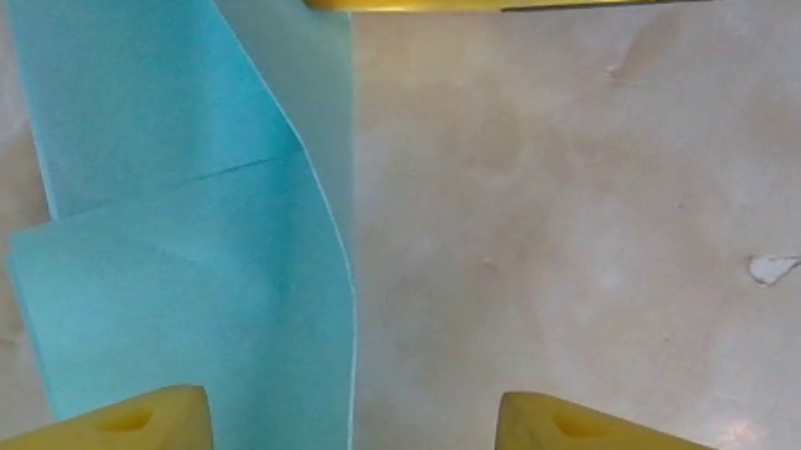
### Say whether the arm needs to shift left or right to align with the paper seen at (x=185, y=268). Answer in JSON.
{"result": "left"}

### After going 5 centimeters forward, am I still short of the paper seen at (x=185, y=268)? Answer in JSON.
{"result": false}

